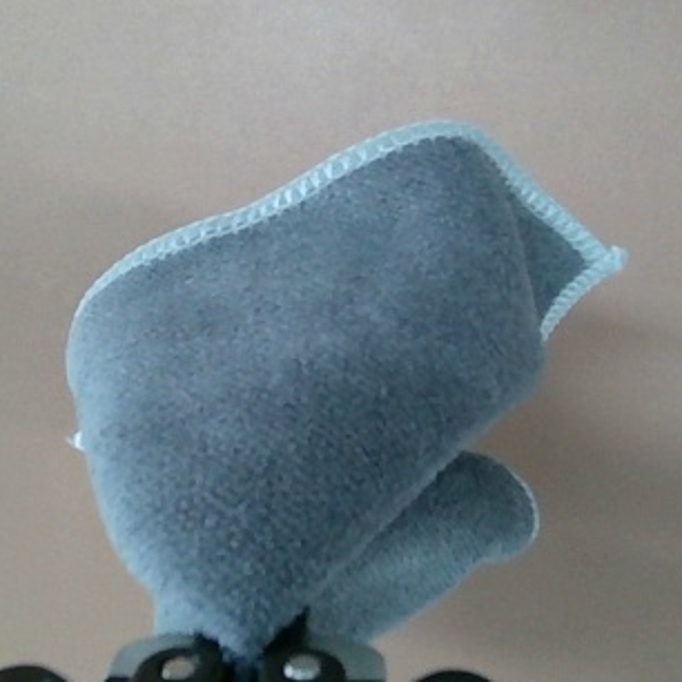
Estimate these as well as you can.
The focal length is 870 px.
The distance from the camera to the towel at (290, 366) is 143mm.
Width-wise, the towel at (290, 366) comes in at 92mm.
